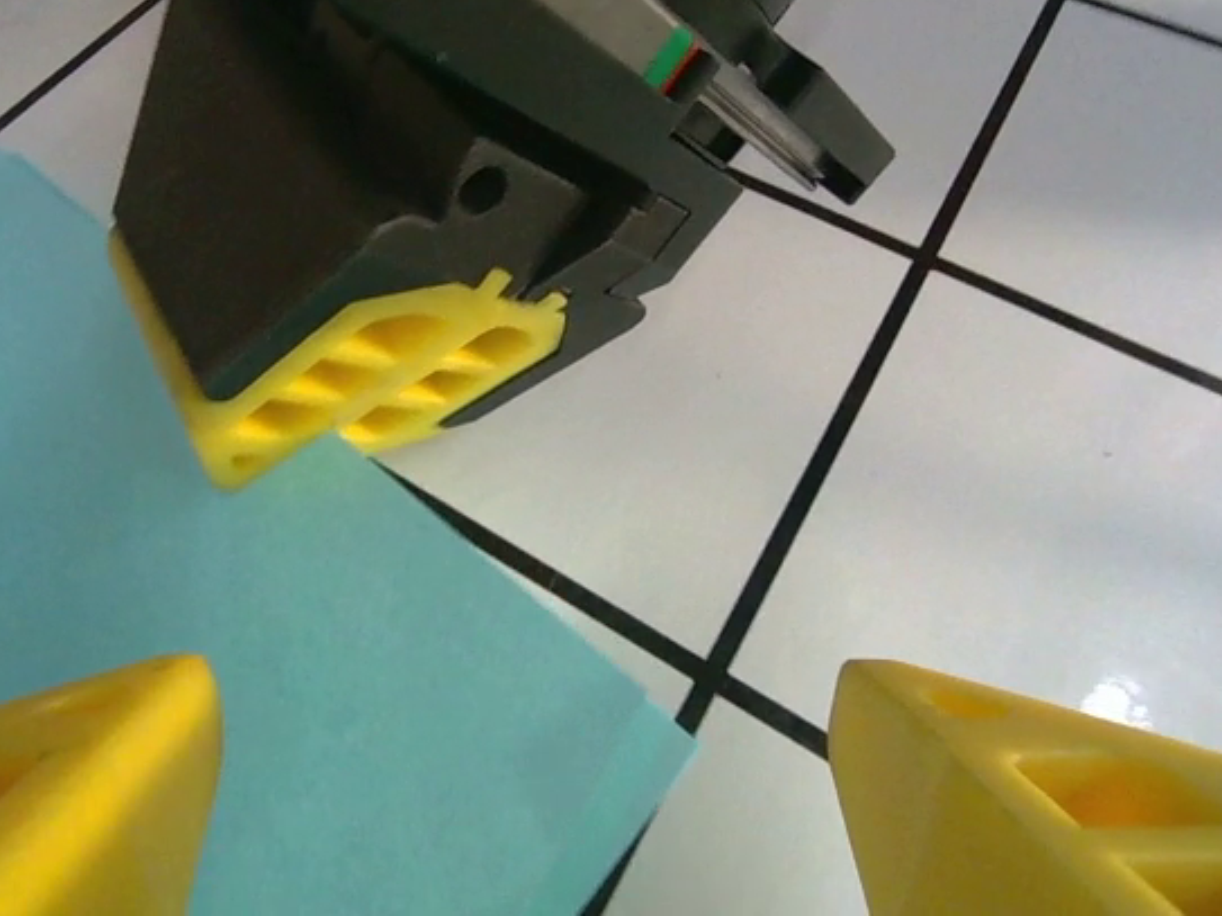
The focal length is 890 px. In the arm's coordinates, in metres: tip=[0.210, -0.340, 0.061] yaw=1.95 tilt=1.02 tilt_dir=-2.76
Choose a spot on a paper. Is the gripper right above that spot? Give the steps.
Paper: at (10, 523)
Where the gripper would land: (520, 777)
Gap right in the image ≈ -0.094 m
Gap up in the image ≈ 0.043 m
Image right, in the arm's axes = (cos(yaw), sin(yaw)) = (cos(1.95), sin(1.95)) = (-0.370, 0.929)
Image up, in the arm's axes = (-sin(yaw), cos(yaw)) = (-0.929, -0.370)
Move = gap right · image right + gap up · image up = -0.094 · (-0.370, 0.929) + 0.043 · (-0.929, -0.370) = (-0.005, -0.103) m
Target = tip + move = (0.210, -0.340) + (-0.005, -0.103) = (0.205, -0.443) m
Distance to move = √((-0.005)² + (-0.103)²) = 0.103 m
Lined up (within 0.02 m)? 0.103 ≥ 0.02, so no
